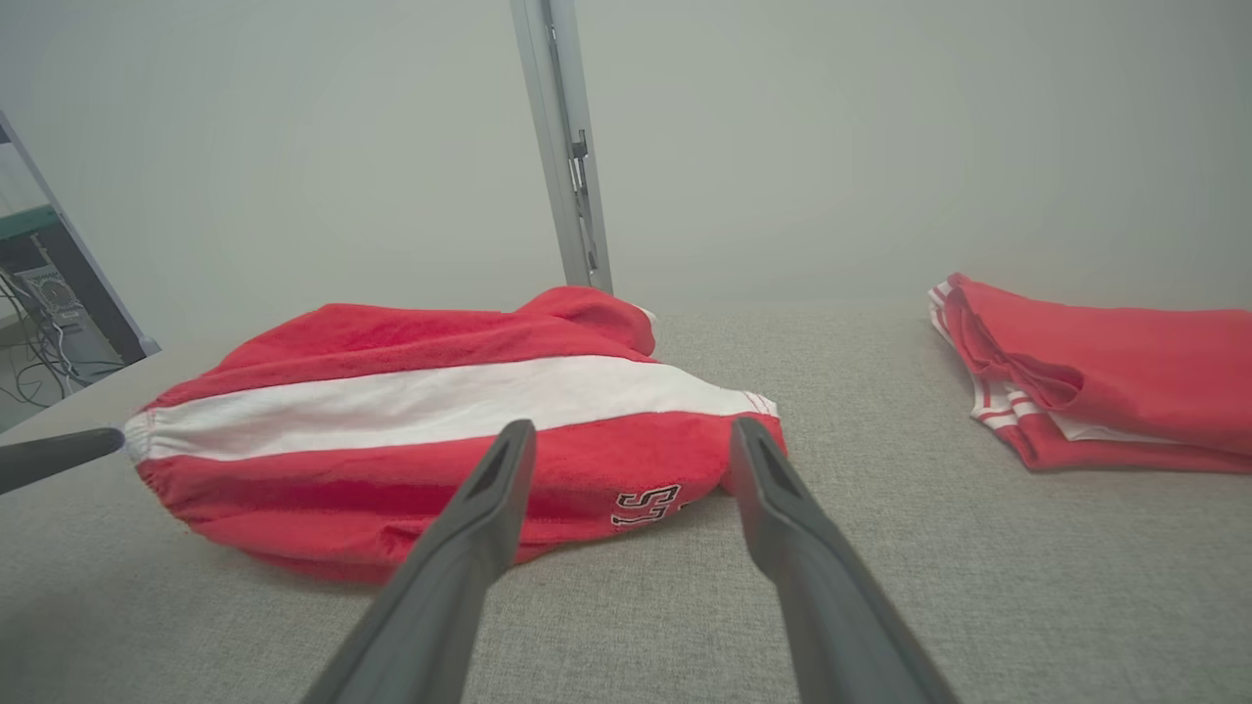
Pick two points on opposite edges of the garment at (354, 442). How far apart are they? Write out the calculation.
Real size ≈ 26.6 cm
Endpoints: (139, 473), (733, 390)
Size in pixels = √((733 − 139)² + (473 − 390)²) = 600 px
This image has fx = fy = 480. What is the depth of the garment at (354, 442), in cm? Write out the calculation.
Distance from the camera = focal length × real size ÷ size in pixels = 480 × 26.6 ÷ 600 = 21.3 cm
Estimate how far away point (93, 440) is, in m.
0.188
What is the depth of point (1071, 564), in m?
0.180
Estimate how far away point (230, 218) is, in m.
0.795
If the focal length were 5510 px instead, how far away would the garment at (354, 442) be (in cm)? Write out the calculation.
Distance from the camera = focal length × real size ÷ size in pixels = 5510 × 26.6 ÷ 600 = 244.3 cm
